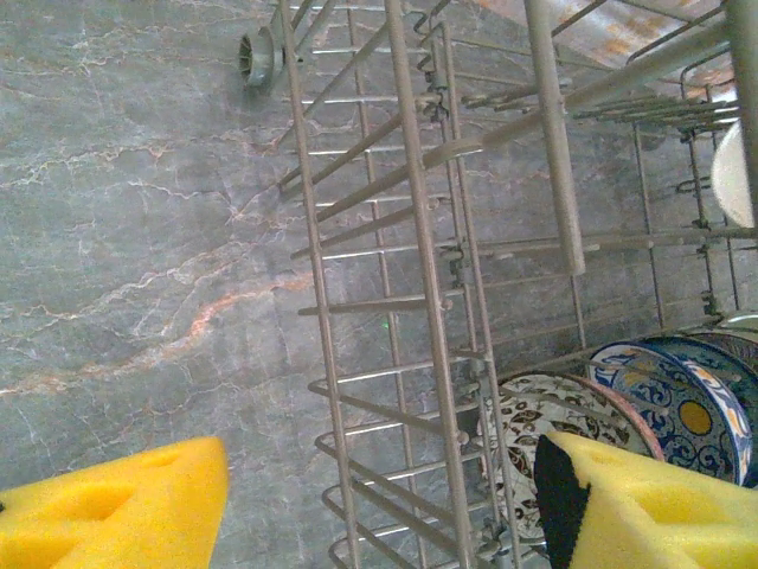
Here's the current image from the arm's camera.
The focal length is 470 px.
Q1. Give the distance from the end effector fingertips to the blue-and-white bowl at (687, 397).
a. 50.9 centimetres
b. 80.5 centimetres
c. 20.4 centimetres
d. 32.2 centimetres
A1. d

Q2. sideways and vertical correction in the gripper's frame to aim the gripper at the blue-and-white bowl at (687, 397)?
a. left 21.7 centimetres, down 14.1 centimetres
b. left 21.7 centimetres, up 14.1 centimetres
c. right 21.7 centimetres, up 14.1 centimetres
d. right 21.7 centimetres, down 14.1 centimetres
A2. d

